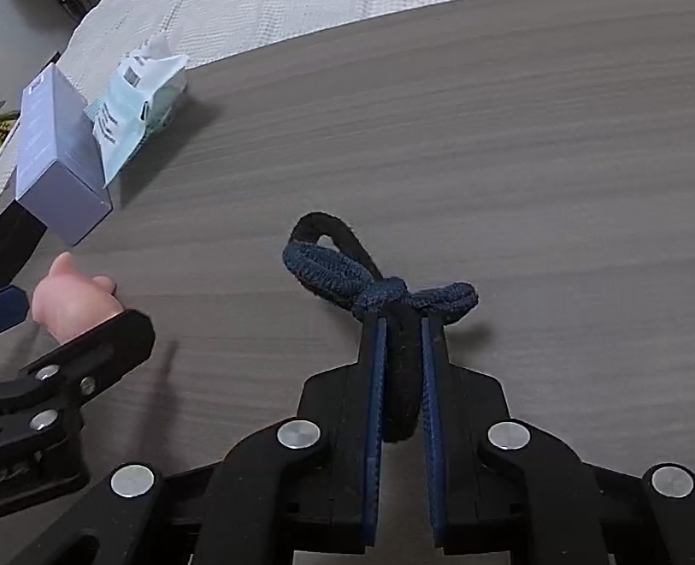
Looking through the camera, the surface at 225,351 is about 17.5 cm away.
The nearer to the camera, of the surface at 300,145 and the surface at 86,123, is the surface at 300,145.
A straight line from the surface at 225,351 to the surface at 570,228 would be 11.8 cm long.
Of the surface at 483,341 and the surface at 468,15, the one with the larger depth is the surface at 468,15.
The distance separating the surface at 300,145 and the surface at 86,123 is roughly 17.2 cm.
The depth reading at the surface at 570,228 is 14.4 cm.
